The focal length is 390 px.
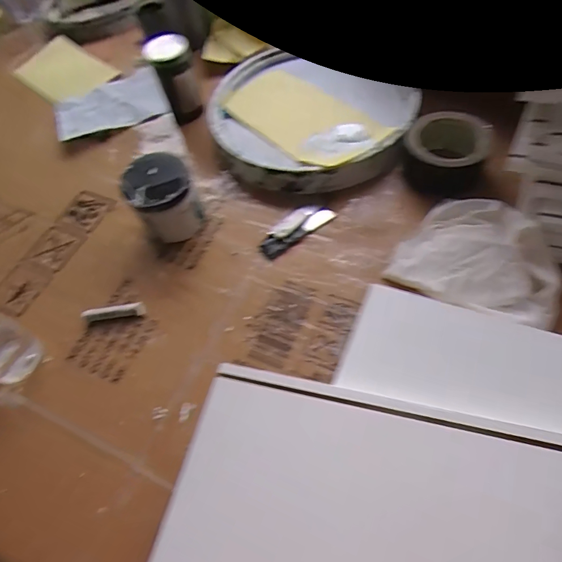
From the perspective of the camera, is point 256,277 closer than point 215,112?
Yes

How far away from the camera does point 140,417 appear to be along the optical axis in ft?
1.249

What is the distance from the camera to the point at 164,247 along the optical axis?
18.81 inches

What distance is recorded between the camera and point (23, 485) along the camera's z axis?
35.2 cm

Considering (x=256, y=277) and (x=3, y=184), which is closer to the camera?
(x=256, y=277)

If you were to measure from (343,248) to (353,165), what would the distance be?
0.105 metres

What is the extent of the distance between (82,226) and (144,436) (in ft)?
0.936

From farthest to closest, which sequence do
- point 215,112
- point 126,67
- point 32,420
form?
point 126,67
point 215,112
point 32,420

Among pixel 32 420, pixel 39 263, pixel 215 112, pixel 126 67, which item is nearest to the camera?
pixel 32 420

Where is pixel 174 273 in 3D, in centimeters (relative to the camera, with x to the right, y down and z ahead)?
(-12.8, -0.9, 46.7)

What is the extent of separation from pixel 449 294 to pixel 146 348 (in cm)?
31.6

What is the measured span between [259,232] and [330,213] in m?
0.092

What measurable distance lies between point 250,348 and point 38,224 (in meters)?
0.352

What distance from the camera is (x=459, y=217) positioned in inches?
16.75

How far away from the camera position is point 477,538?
366 mm

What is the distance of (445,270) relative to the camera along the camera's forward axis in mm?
387

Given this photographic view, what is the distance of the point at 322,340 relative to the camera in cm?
40.3

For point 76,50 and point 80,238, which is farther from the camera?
point 76,50

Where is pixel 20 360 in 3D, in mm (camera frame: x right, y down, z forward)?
(-275, 84, 410)

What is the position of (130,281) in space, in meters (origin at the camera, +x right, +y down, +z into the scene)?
(-0.180, 0.001, 0.465)

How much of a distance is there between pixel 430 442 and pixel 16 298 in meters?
0.502

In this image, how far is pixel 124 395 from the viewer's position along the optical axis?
0.395 metres

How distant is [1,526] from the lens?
0.334 metres
